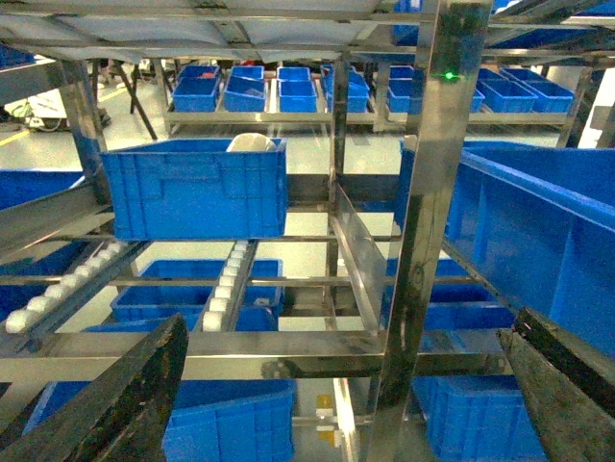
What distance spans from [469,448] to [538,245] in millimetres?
458

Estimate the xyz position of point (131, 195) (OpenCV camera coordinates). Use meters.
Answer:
(-0.332, -0.080, 0.693)

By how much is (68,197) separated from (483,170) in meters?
0.904

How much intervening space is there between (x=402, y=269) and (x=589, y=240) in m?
0.171

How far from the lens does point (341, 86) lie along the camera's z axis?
38.45 inches

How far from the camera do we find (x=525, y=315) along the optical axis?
0.096 metres

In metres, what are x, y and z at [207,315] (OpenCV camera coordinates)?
(-0.143, 0.096, 0.503)

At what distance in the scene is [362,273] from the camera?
1.985 feet

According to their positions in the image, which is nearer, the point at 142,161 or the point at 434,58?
the point at 434,58

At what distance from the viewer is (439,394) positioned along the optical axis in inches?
28.42

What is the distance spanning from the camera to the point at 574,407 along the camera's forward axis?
0.258ft

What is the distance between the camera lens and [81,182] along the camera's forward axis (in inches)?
38.72

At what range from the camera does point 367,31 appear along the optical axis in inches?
23.79

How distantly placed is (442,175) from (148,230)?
57.0 centimetres

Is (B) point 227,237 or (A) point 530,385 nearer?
(A) point 530,385

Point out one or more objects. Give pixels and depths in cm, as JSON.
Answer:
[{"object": "blue crate", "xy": [197, 188], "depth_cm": 69.6}]

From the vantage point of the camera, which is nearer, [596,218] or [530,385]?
[530,385]

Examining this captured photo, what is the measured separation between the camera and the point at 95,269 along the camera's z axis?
2.067 feet
